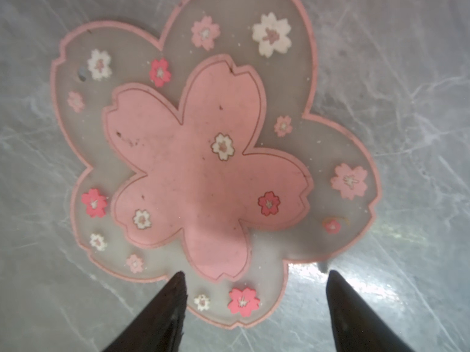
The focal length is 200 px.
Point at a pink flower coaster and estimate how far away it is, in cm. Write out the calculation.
Pixel: (199, 164)
Edges: (166, 23), (263, 319)
Size in pixels = √((263 − 166)² + (319 − 23)²) = 311 px
Physical size ≈ 14.2 cm
Distance = focal length × physical size ÷ size in pixels = 200 × 14.2 ÷ 311 = 9.1 cm
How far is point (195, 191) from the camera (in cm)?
9.8
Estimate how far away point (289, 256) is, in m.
0.10
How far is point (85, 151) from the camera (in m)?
0.10
